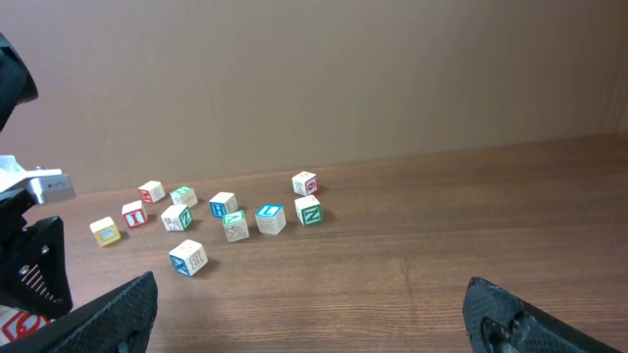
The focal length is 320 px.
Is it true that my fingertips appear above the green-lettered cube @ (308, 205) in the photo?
no
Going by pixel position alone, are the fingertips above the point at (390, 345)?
yes
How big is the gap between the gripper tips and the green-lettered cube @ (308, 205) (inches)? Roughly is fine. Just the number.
14
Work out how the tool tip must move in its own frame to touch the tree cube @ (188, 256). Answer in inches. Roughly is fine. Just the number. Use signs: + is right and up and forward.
(-6, -7, 9)
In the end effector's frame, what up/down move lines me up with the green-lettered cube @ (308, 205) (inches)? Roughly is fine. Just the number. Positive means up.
-6
